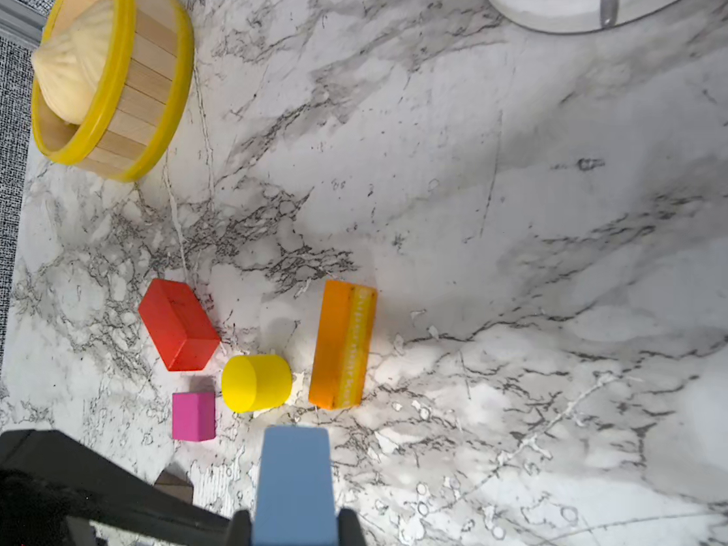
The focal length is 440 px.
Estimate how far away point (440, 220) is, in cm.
21.1
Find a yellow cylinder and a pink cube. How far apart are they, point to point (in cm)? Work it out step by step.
Yellow cylinder: pixel (255, 379), depth ≈ 23.7 cm
Pink cube: pixel (190, 404), depth ≈ 29.6 cm
Gap across the image ≈ 5.7 cm
Depth gap = 29.6 - 23.7 = 5.9 cm
Distance = sqrt(gap across the image^2 + depth gap^2) = sqrt(5.7^2 + 5.9^2) = 8.2 cm
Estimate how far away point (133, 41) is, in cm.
32.4
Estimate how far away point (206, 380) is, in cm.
31.1
